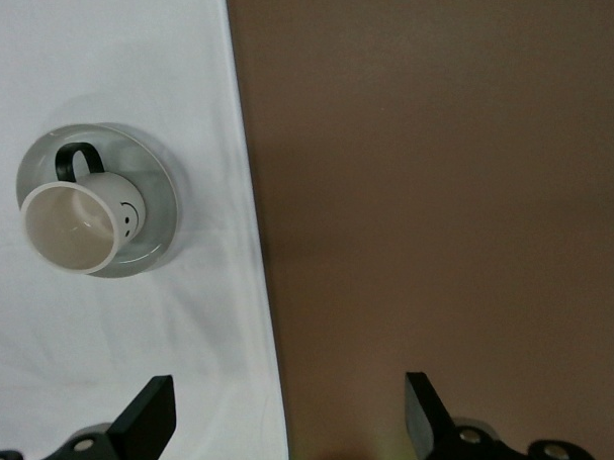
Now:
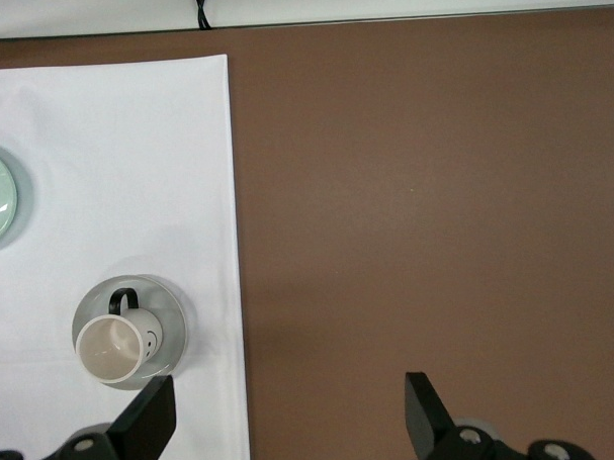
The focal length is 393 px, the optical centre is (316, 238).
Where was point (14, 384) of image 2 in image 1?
out of view
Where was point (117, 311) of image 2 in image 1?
[71, 176]
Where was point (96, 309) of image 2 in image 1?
[46, 176]
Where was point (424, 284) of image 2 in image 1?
[508, 125]
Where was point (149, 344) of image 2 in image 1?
[126, 220]
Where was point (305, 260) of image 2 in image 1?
[339, 92]
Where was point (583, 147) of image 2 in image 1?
out of view
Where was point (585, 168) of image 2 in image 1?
out of view
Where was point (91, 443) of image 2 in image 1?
on the gripper
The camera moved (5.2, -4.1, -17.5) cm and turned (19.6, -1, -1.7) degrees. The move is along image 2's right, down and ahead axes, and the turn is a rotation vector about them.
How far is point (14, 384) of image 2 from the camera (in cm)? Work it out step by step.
Match in image 1: out of view, so can't triangulate
Depth ≈ 63.8 cm
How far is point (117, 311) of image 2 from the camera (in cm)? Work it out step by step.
Match in image 1: (71, 176)
Lens distortion: small
Corrected for the turn = (71, 176) rotated by (-19.6, 1, 1.7) degrees = (80, 305)
Parallax in x = 80 − 117 = -37 px
Pixels from centre = 80 − 316 = -236 px
Depth = (focal length × move right − pixels from centre × move ahead) ÷ parallax = (393 × 5.2 − (-236) × (-17.5)) ÷ (-37) = (2043.6 − 4130) ÷ (-37) = -2086.4 ÷ (-37) = 56.4 cm
